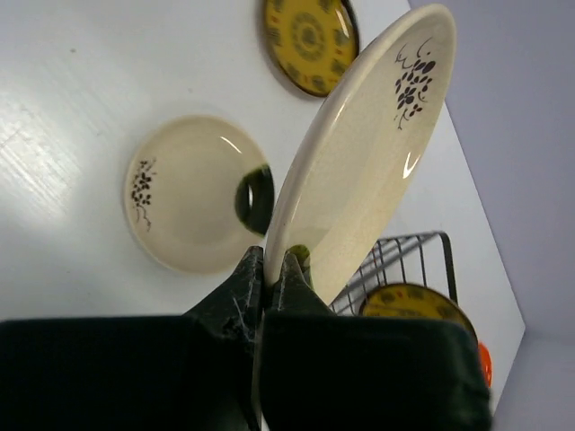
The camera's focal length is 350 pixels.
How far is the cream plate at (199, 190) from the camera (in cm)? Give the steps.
Actual span ≈ 14.8 cm
Edges: (145, 248), (253, 141)
Apparent span = √((253 - 145)² + (248 - 141)²) = 152 px
Distance from the camera = focal length · actual span / apparent span = 350 · 14.8 / 152 = 34.1 cm
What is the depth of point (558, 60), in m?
0.490
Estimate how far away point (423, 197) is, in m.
0.586
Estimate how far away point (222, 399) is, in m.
0.057
